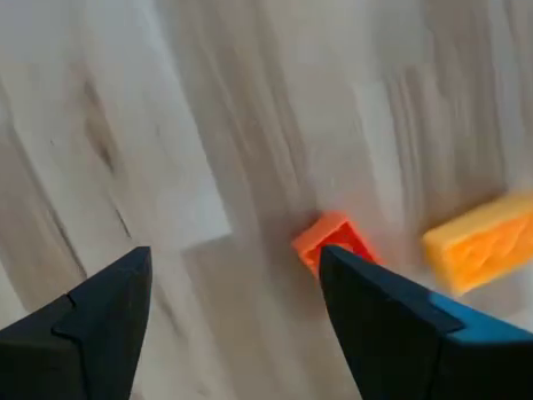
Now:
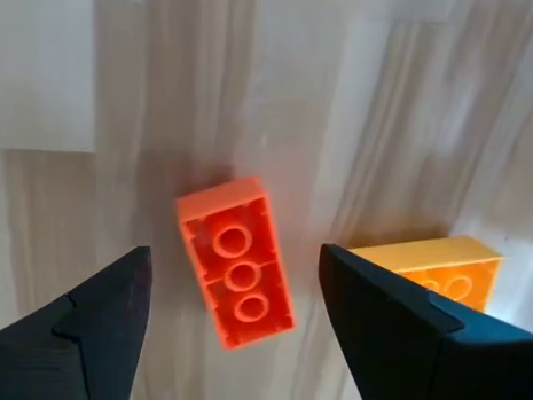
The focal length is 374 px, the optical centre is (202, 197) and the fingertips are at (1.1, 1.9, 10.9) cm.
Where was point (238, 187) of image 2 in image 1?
[328, 220]
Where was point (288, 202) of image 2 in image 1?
[366, 216]
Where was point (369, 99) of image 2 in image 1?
[393, 128]
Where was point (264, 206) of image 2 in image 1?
[350, 226]
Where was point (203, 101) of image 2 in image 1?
[286, 176]
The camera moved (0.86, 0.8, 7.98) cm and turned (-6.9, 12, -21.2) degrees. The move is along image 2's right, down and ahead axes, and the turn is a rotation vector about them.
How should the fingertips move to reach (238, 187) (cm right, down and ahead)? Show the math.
Same point in image 1: (328, 220)
Lens distortion: small
With the camera's turn undone = (328, 220) rotated by (6.9, -12, 21.2) degrees = (239, 204)
Disparity in y = 204 - 187 = 17 px
Pixels from centre = 204 - 197 = 7 px
Depth = (focal length · move down - pixels from centre · move ahead) / disparity = (374 · 0.8 - 7 · 7.98) / 17 = (299.2 - 55.86) / 17 = 243.34 / 17 = 14.3 cm
Right of the camera = (x - centre x) · depth / focal length = (238 - 202) · 14.3 / 374 = 1.4 cm
Down from the camera = (y - centre y) · depth / focal length = (187 - 197) · 14.3 / 374 = -0.4 cm
Offset = (right, down, depth) - fingertips = (1.4, -0.4, 14.3) - (1.1, 1.9, 10.9) = (0.3, -2.3, 3.4) cm
Would closing now pinch that exact spot? no
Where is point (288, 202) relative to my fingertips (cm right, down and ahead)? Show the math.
Same point in image 1: (366, 216)
Lens distortion: small, but there's too little parallax to triangulate reliably
Depth by eye ≈ 16.2 cm
Right of the camera = (x - centre x) · depth / focal length = (288 - 202) · 16.2 / 374 = 3.7 cm
Down from the camera = (y - centre y) · depth / focal length = (202 - 197) · 16.2 / 374 = 0.2 cm
Offset = (right, down, depth) - fingertips = (3.7, 0.2, 16.2) - (1.1, 1.9, 10.9) = (2.6, -1.7, 5.3) cm
Would closing now pinch that exact spot? no
